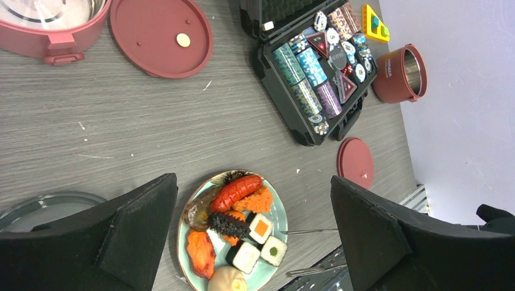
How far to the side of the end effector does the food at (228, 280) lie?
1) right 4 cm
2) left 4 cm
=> 2
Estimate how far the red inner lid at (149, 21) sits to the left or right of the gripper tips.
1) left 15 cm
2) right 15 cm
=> 1
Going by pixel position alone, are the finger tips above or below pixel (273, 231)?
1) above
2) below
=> 1
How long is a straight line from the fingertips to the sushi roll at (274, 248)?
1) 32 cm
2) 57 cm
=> 1
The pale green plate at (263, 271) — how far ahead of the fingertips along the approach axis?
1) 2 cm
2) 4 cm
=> 2
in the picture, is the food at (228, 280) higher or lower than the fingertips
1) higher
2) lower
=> 2
